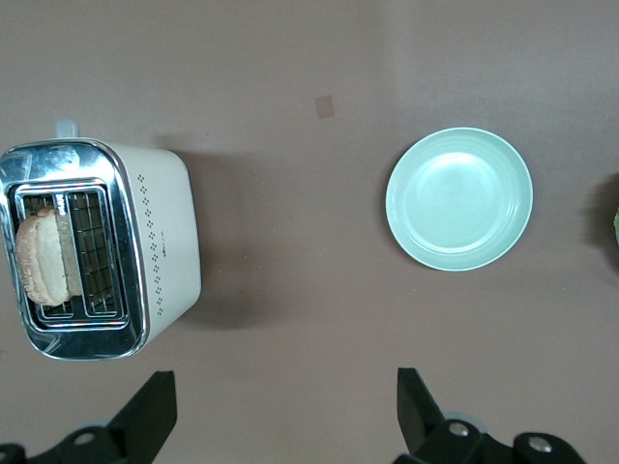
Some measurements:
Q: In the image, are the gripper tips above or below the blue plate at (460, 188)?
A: Below.
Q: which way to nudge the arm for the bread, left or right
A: left
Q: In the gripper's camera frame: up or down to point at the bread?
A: up
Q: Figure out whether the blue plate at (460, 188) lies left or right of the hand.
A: right
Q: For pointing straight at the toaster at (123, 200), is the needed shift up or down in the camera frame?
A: up
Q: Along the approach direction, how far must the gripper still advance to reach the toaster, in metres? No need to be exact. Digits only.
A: 0.23
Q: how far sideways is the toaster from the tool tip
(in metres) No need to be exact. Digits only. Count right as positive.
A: -0.19
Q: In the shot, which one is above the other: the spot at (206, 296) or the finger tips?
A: The spot at (206, 296).
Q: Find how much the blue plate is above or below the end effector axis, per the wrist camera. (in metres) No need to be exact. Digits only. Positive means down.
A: -0.10
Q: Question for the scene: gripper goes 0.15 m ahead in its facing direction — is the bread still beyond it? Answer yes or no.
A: Yes.
